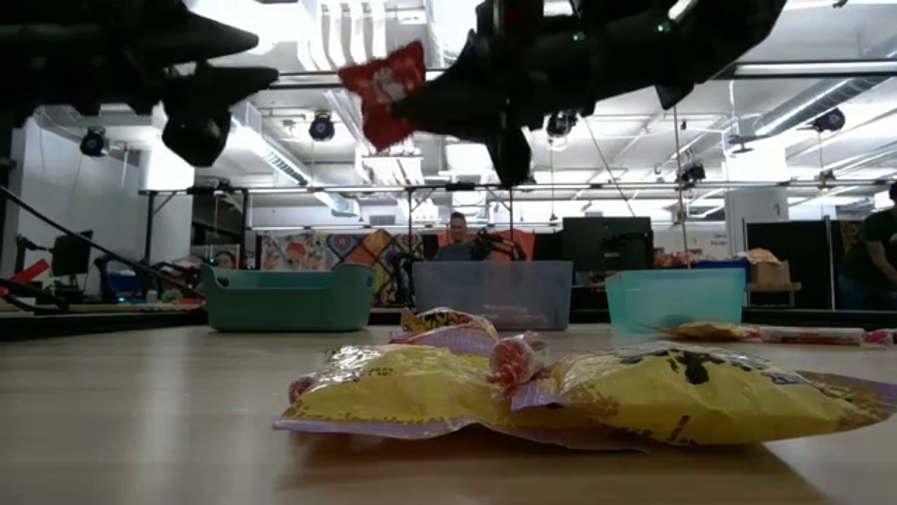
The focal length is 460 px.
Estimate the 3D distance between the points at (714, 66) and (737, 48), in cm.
2.5
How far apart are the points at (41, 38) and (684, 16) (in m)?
0.46
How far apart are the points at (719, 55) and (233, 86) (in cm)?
36.5
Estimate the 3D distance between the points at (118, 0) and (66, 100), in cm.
9.4
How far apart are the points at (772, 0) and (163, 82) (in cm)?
45.7
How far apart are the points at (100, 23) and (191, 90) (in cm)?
6.5
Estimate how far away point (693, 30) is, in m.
0.34
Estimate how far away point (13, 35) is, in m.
0.31
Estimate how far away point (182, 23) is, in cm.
31.1
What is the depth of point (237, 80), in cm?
34.3
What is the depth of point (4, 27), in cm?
31.4
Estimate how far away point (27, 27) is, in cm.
31.4
